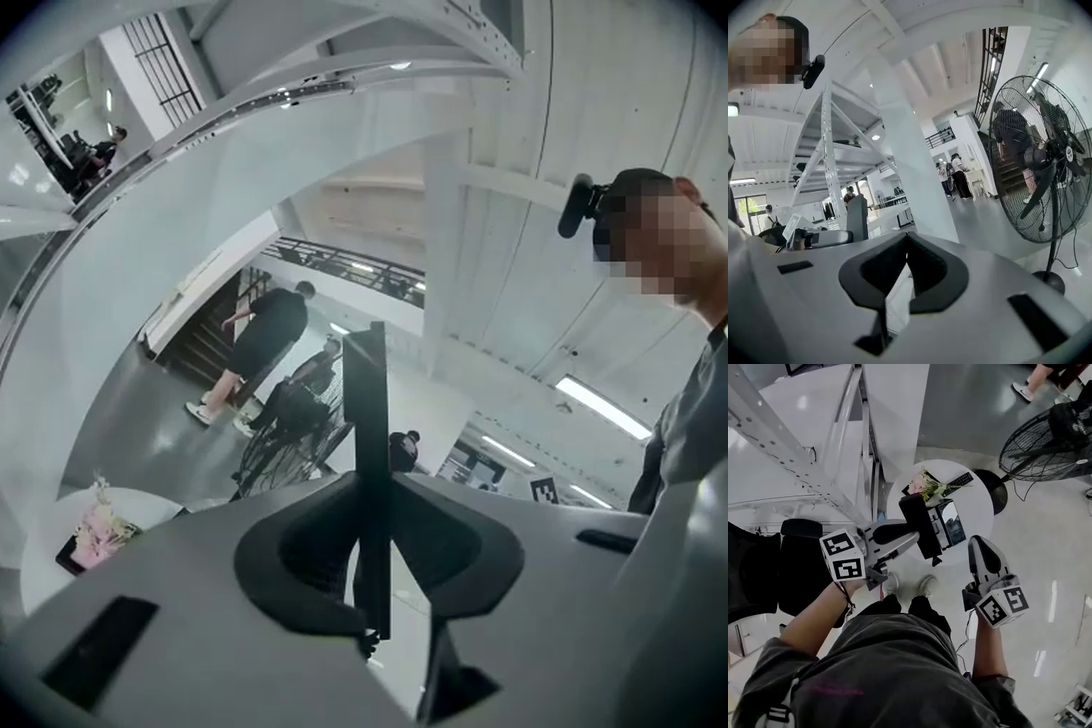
From this vantage point, how far off is the spot at pixel (x=406, y=274)? Answer in a sentence. The camera is 3.79 m from the spot at pixel (x=406, y=274).
Which is farther from the spot the photo was taken from, the spot at pixel (x=492, y=473) or the spot at pixel (x=217, y=451)? Tell me briefly. Farther: the spot at pixel (x=492, y=473)
please estimate depth for the spot at pixel (x=404, y=308)
Answer in a sentence. That's 3.05 m.
i need the depth for the spot at pixel (x=530, y=360)
Answer in a sentence. I'd say 2.12 m.
How far apart are the spot at pixel (x=406, y=274) and the spot at pixel (x=370, y=197) in real space, point to point? Answer in a sentence. It comes to 3.00 m.
If I'm looking through this camera, how far away is the spot at pixel (x=532, y=213)? Tell me briefly. 1.08 m, roughly.
Is the spot at pixel (x=370, y=197) out past 2 m from the camera? Answer yes or no. Yes
